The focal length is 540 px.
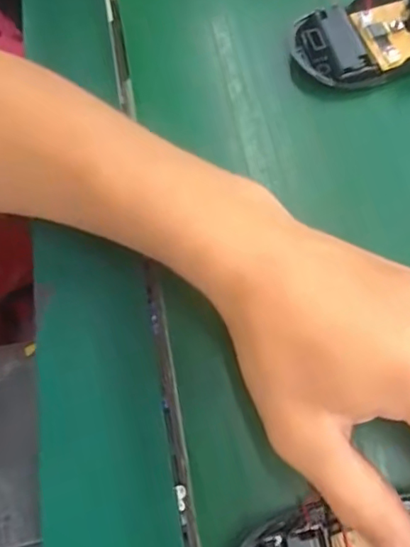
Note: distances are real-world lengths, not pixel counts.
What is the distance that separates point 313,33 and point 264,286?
0.165 metres

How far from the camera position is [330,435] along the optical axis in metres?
0.180

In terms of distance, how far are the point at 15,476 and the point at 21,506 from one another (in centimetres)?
1.8

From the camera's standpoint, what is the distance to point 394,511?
18.7 cm

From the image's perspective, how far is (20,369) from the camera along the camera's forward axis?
0.470 m

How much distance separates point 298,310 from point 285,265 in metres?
0.016

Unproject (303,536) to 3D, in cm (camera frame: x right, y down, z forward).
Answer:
(3.7, 9.1, 20.8)

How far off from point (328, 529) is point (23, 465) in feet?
0.789

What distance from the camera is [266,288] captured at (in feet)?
0.603

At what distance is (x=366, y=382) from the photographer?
0.552 feet

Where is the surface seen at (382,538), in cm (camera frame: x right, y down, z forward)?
(5.9, 8.5, 18.8)

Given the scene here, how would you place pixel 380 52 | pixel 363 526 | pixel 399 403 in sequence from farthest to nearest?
pixel 380 52 > pixel 363 526 > pixel 399 403

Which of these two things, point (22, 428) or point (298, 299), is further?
point (22, 428)

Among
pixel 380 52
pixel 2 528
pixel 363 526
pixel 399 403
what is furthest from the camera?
pixel 2 528

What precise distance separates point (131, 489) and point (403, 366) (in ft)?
0.539

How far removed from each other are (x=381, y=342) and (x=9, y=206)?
17.3 cm

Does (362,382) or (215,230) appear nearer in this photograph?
(362,382)

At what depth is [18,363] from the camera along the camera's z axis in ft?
1.563

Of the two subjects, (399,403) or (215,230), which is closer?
(399,403)

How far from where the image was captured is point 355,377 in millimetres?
170

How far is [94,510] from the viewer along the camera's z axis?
27.7 centimetres

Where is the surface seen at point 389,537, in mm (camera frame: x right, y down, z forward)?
(61, 84, 188)

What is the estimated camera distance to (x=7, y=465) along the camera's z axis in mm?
394
